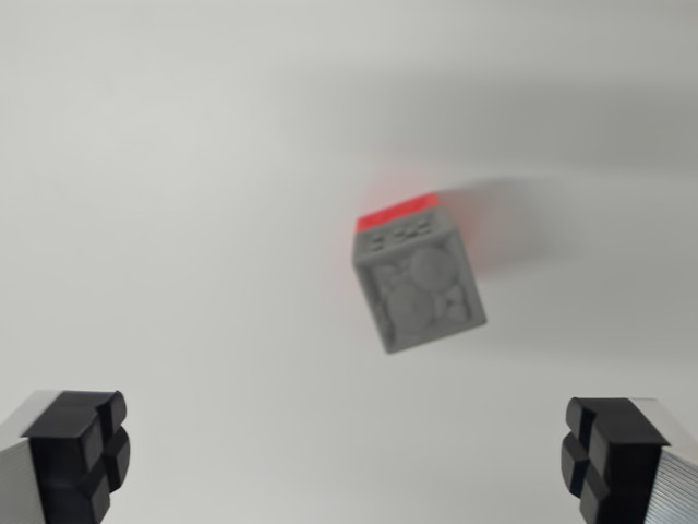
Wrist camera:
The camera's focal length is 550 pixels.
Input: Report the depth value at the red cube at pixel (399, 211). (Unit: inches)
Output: 13.8 inches
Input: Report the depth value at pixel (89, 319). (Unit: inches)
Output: 15.9 inches
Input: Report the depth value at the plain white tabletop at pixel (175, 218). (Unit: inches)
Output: 14.9 inches
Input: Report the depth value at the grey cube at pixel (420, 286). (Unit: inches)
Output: 10.8 inches
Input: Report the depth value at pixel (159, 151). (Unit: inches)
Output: 14.4 inches
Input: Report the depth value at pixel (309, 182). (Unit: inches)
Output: 14.5 inches
